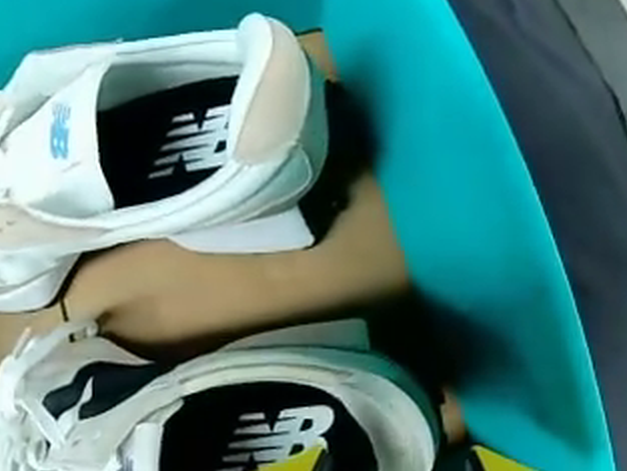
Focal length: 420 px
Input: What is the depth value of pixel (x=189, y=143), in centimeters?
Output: approximately 19.8 cm
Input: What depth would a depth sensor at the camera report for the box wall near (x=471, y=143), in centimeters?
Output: approximately 12.4 cm
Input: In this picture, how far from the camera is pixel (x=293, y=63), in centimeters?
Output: approximately 13.1 cm
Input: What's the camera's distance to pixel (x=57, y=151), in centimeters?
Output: approximately 13.6 cm
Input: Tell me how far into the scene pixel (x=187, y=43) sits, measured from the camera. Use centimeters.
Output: approximately 16.2 cm
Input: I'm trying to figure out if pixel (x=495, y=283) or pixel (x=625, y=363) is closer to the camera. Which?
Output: pixel (x=495, y=283)
